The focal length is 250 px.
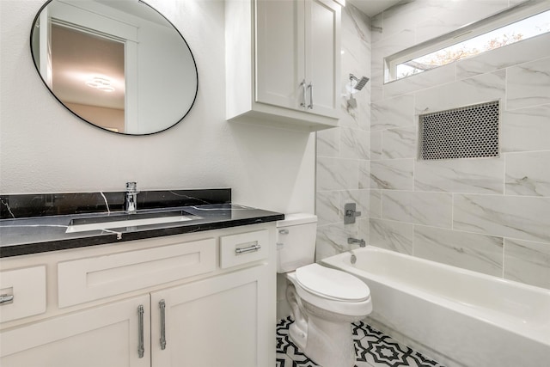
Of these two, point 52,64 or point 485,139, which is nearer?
point 52,64

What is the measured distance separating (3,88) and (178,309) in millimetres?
1148

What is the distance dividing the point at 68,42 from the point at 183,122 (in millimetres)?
599

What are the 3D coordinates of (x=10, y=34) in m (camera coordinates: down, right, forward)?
(-0.62, -1.10, 1.03)

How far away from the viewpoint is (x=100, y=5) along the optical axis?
1219 millimetres

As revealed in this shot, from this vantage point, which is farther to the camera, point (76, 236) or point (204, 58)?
point (204, 58)

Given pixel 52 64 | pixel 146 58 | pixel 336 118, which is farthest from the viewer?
pixel 336 118

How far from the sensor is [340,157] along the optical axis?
2.26 metres

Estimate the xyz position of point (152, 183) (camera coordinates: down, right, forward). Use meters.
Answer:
(0.00, -0.67, 1.36)

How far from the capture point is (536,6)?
5.26 feet

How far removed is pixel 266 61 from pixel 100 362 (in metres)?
1.46

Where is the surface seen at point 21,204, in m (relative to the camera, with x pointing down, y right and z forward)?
(0.09, -1.05, 1.03)

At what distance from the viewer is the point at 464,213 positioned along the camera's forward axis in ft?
6.23

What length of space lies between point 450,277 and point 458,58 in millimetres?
1722

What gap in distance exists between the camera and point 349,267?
1.93 metres

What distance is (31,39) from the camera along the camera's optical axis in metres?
1.07

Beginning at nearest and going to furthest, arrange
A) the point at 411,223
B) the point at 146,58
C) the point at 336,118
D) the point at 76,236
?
the point at 76,236 → the point at 146,58 → the point at 336,118 → the point at 411,223

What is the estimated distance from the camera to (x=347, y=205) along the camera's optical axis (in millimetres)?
2295

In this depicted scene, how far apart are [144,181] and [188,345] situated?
0.83 metres

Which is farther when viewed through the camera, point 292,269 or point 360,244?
point 360,244

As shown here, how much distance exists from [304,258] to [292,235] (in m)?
0.21

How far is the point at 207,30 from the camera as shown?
1542 millimetres

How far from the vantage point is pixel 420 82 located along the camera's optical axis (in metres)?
2.12
